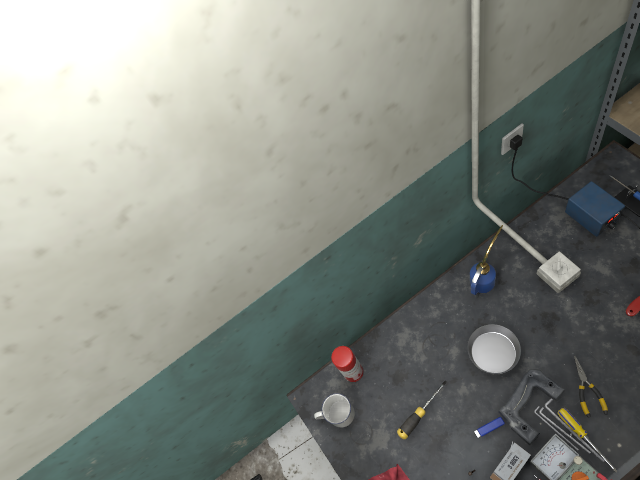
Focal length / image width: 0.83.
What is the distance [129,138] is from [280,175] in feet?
1.223

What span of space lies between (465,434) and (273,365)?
670 millimetres

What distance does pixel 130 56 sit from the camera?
813mm

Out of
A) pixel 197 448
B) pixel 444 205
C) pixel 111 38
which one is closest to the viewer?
pixel 111 38

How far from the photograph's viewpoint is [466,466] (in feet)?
4.859

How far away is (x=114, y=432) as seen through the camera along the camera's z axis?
1.534 metres

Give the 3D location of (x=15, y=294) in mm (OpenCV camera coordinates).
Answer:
(-568, 102, 995)

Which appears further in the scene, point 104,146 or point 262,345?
point 262,345

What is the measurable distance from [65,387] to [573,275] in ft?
4.696

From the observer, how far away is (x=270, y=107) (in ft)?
3.424

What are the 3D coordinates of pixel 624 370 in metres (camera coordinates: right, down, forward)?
(0.855, 0.366, 1.497)

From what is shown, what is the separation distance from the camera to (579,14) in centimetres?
145.4

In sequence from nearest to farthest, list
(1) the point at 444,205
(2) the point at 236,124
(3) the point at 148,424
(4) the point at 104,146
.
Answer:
(4) the point at 104,146 → (2) the point at 236,124 → (3) the point at 148,424 → (1) the point at 444,205

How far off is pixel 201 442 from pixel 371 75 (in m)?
1.445

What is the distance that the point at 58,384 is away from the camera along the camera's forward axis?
1.246 metres

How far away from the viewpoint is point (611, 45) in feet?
5.499

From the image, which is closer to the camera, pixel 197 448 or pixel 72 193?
pixel 72 193

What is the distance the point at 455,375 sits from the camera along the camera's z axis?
1.603 metres

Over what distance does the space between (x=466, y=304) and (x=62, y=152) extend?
4.153 feet

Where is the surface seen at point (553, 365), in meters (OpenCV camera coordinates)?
(0.678, 0.364, 1.549)

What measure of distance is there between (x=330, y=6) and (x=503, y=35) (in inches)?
22.41

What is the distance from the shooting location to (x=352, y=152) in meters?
1.290

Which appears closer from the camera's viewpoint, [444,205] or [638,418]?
[638,418]
